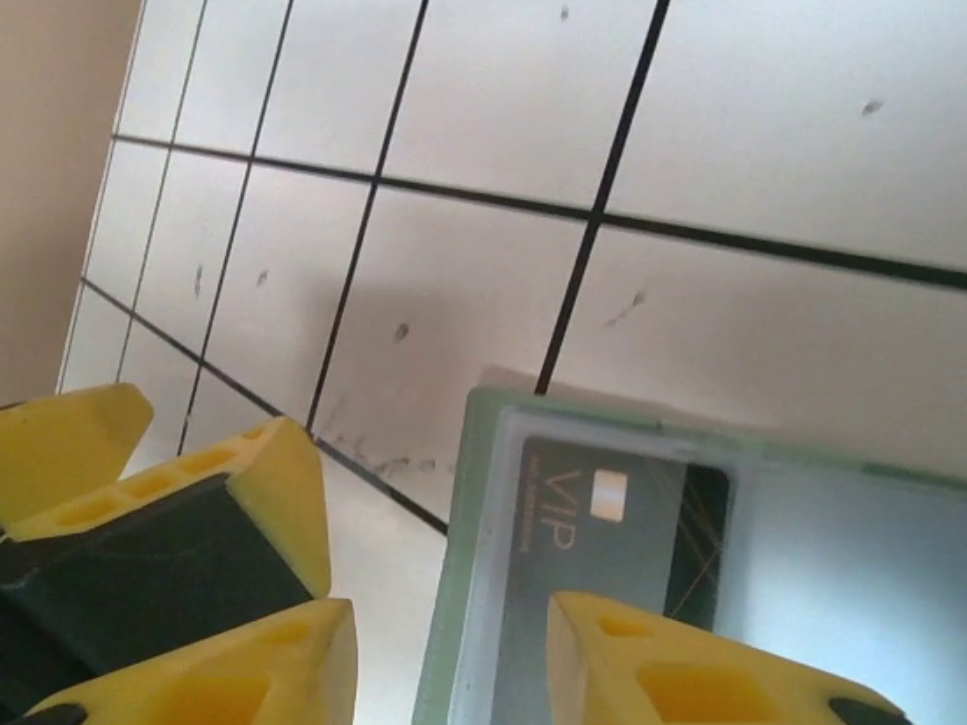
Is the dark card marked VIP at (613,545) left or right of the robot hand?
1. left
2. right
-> 2
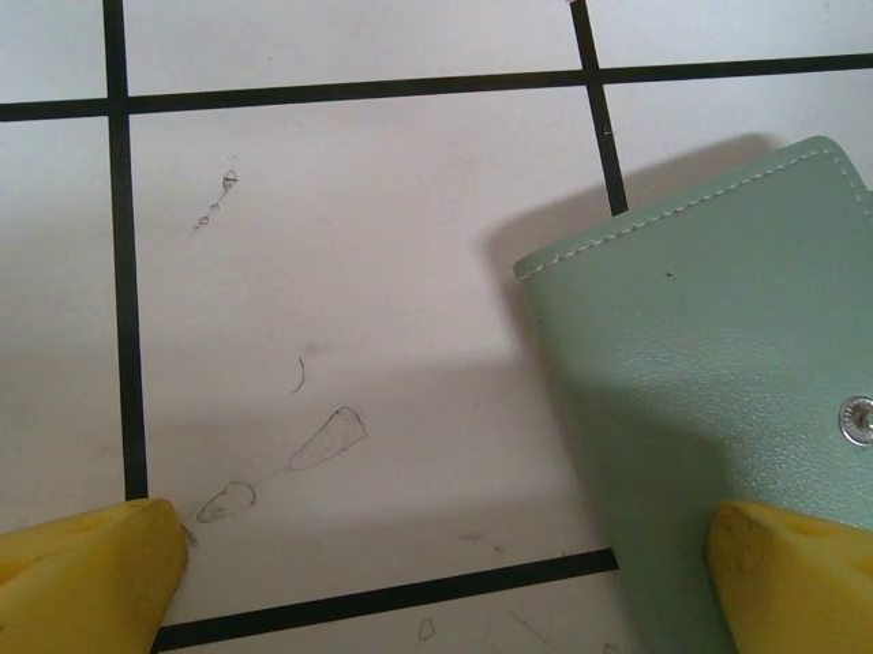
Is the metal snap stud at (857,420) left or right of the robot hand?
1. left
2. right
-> 2
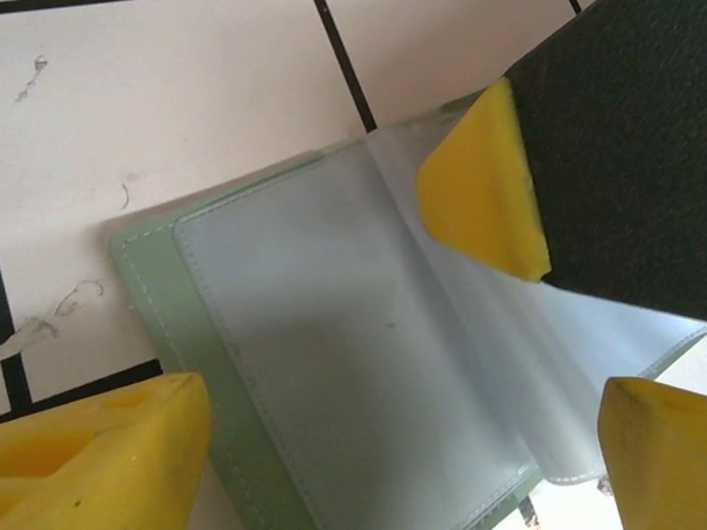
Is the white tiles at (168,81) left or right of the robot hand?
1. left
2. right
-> 1
